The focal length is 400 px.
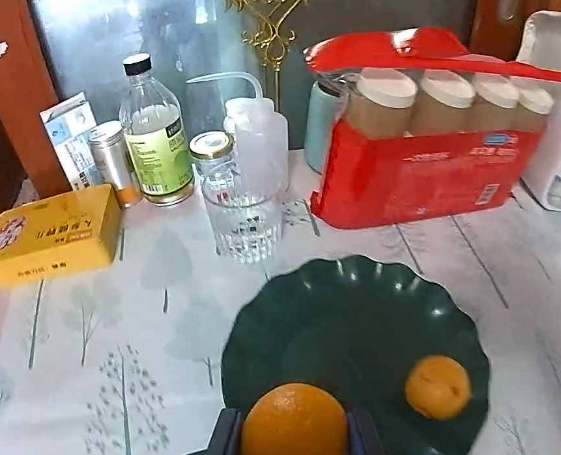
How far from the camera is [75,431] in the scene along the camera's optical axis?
30.3cm

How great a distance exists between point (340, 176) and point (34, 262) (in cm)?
36.6

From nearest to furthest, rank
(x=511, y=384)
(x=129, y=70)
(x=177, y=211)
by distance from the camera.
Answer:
(x=511, y=384) → (x=129, y=70) → (x=177, y=211)

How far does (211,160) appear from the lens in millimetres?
492

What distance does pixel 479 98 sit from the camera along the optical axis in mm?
368

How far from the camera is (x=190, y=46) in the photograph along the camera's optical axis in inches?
19.63

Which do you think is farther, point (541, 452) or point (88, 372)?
point (88, 372)

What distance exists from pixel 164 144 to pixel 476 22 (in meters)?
0.483

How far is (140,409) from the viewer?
0.321 meters

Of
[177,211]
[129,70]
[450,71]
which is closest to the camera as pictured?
[450,71]

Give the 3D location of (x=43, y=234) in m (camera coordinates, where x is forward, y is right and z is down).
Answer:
(0.427, -0.285, -0.006)

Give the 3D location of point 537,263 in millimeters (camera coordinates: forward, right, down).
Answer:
(439, 330, 29)

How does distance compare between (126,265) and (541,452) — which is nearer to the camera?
(541,452)

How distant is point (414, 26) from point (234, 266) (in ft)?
1.422

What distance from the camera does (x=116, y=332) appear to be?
0.381 meters

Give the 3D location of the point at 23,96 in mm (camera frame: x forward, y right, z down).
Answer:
(446, -342, -200)

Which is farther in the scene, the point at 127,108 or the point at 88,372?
the point at 127,108

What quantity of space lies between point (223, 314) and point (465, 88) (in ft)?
1.103

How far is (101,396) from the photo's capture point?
12.98 inches

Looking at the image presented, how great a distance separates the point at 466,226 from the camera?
483mm

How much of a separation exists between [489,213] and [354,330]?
0.930ft

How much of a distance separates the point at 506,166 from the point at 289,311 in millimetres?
316

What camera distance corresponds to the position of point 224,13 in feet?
1.575
